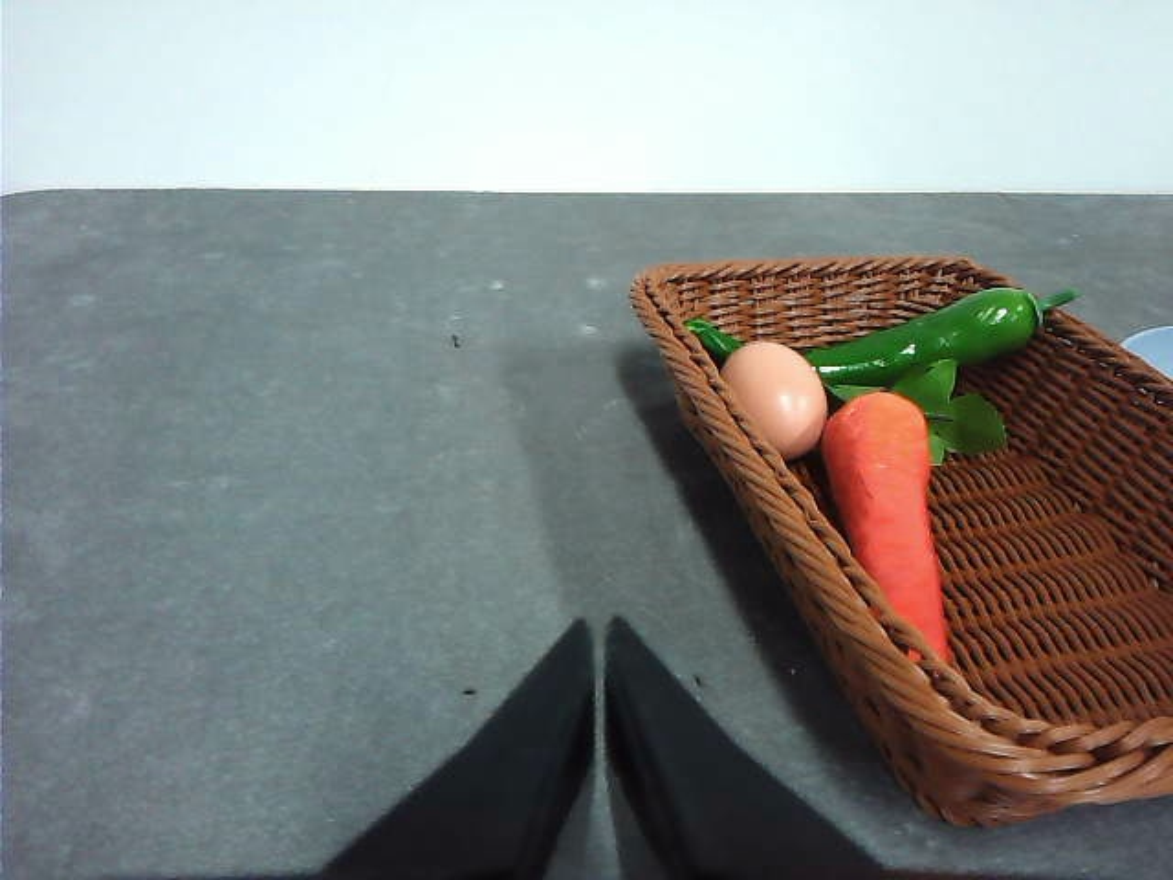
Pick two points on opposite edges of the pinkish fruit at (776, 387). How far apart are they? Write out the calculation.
Real size ≈ 5.4 cm
Edges: (747, 344), (814, 444)
Apparent size = √((814 - 747)² + (444 - 344)²) = 120 px
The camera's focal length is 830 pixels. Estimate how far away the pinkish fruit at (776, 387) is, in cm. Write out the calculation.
Depth = focal length · real size / apparent size = 830 · 5.4 / 120 = 37.4 cm
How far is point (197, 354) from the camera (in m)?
0.442
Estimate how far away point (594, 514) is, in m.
0.346
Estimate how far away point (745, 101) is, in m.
0.700
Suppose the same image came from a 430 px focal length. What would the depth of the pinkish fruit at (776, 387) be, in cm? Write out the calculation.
Depth = focal length · real size / apparent size = 430 · 5.4 / 120 = 19.4 cm
